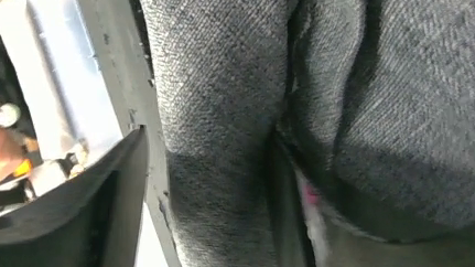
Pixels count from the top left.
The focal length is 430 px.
My fingers vs the cloth at pixel (362, 8): how far apart, left to right? Measure in m. Roughly is fine. Leave out the unit. Use signs: + is right.
+0.04

